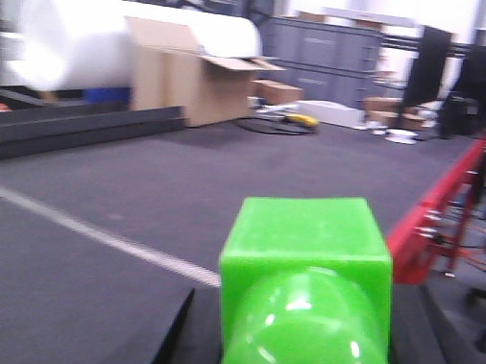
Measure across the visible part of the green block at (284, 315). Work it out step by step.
Physical span ≈ 3.3 cm
Edges: (222, 315), (389, 315)
Apparent span = 389 − 222 = 167 px
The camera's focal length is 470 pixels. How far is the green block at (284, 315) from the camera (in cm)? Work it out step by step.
Distance from the camera = focal length × physical span ÷ apparent span = 470 × 3.3 ÷ 167 = 9.3 cm
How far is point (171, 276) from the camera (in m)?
0.74
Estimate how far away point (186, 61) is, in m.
1.63
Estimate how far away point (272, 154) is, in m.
1.52
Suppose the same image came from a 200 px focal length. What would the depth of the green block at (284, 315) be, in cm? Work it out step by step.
Distance from the camera = focal length × physical span ÷ apparent span = 200 × 3.3 ÷ 167 = 4.0 cm
